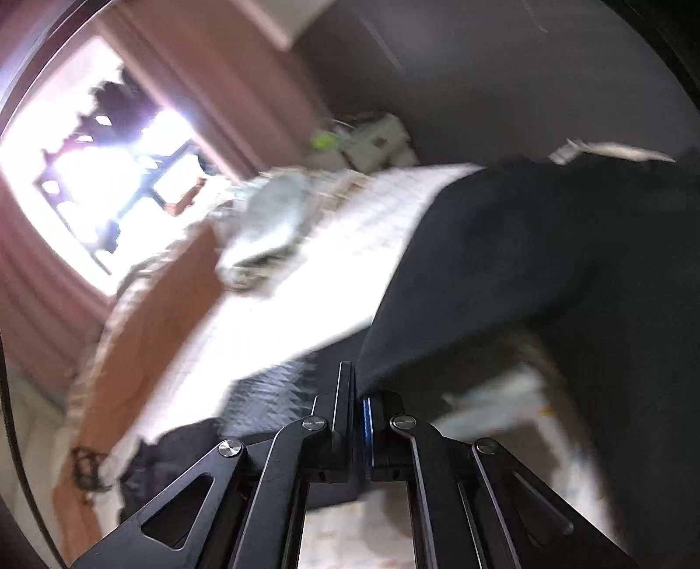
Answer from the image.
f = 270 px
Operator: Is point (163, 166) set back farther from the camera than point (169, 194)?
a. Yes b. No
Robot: b
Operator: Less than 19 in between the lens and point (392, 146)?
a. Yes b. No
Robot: b
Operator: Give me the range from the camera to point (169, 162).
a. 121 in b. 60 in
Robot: b
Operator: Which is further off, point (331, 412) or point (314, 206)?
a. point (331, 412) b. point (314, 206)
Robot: b
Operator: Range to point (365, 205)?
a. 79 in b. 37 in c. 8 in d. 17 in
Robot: d
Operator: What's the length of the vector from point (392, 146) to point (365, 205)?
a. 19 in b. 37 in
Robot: b
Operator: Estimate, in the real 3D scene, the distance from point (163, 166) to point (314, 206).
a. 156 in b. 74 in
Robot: b
